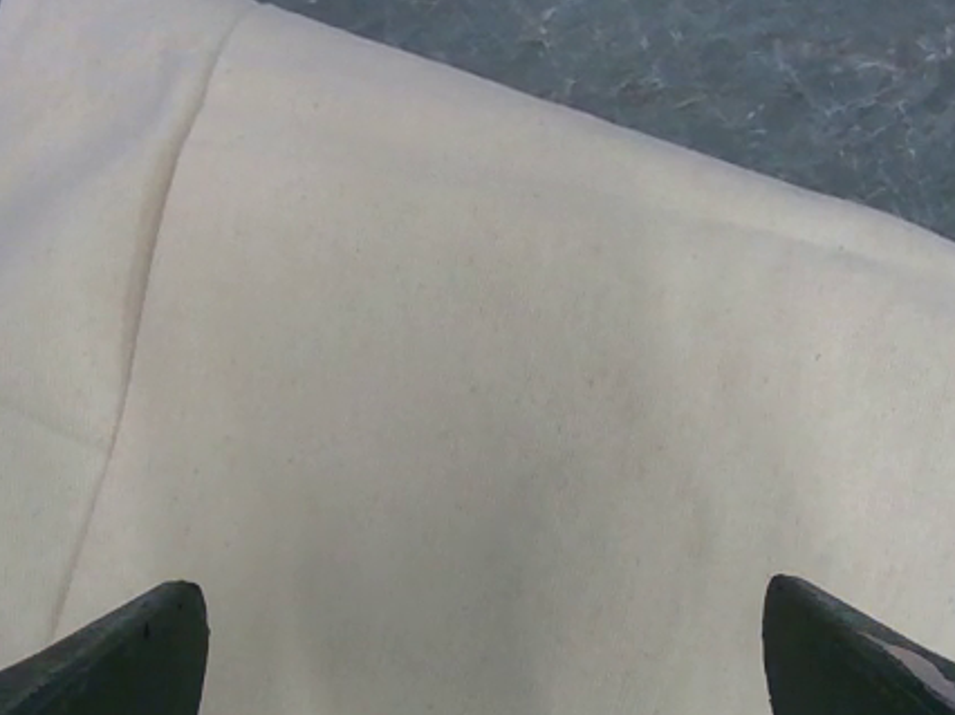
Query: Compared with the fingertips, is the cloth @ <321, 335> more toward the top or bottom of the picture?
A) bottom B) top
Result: B) top
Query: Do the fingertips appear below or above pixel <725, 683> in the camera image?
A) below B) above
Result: B) above
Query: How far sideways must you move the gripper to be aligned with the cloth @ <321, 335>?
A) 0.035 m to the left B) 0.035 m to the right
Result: A) 0.035 m to the left
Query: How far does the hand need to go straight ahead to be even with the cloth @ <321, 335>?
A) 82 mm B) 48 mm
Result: A) 82 mm
